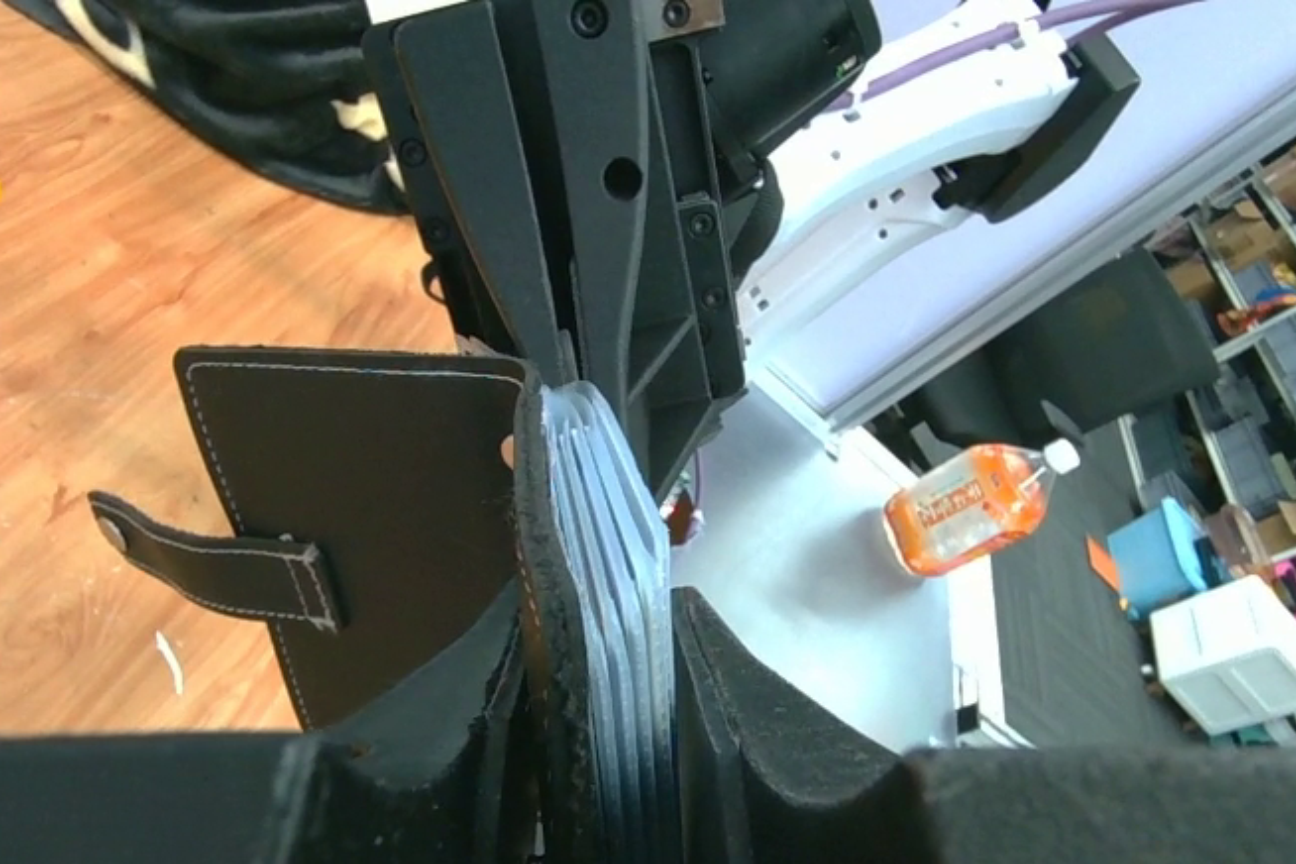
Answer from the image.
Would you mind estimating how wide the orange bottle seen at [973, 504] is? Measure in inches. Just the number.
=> 4.1
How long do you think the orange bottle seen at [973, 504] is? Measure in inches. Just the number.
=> 7.9
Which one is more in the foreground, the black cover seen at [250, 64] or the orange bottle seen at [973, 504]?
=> black cover
